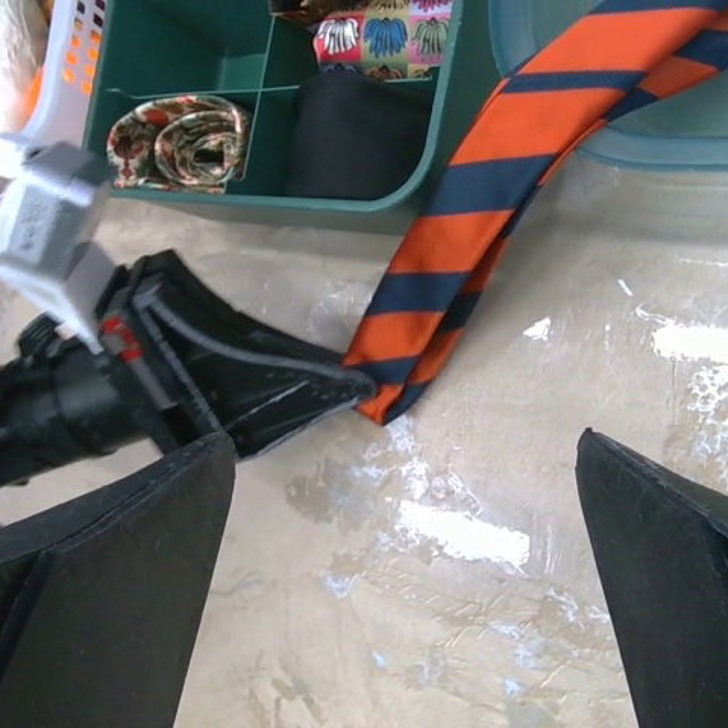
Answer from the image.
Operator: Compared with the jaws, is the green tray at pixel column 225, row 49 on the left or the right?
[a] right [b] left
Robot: [b] left
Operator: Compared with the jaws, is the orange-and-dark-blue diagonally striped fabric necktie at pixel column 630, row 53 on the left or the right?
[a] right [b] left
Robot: [a] right
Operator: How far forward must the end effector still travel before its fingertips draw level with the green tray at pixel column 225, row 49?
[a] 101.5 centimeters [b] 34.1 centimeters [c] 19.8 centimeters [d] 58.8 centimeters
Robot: [b] 34.1 centimeters
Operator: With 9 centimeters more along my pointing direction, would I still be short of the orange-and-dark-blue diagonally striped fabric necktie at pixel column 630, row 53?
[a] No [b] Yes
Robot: [b] Yes
